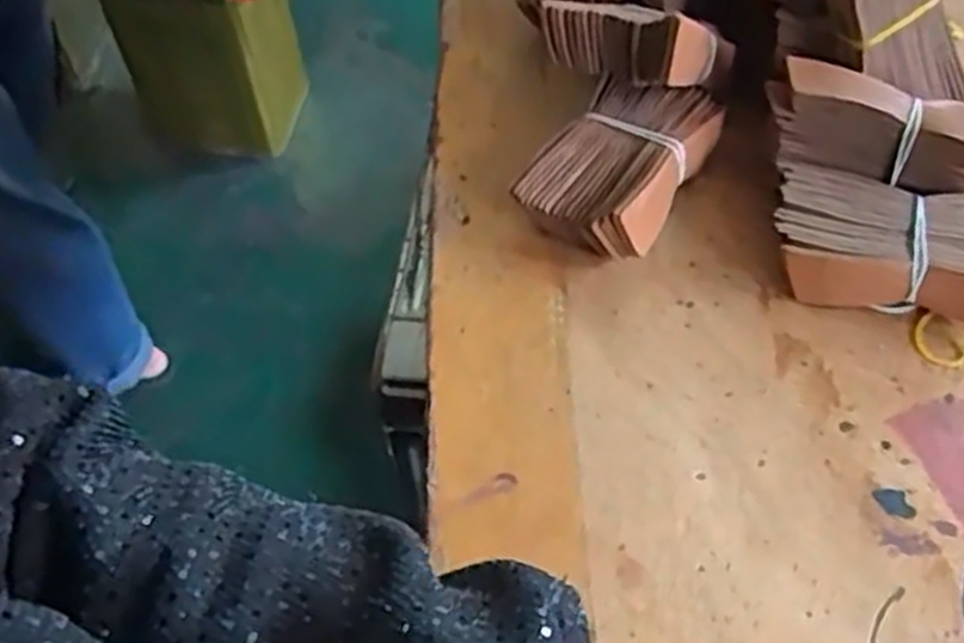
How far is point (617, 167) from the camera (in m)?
0.499
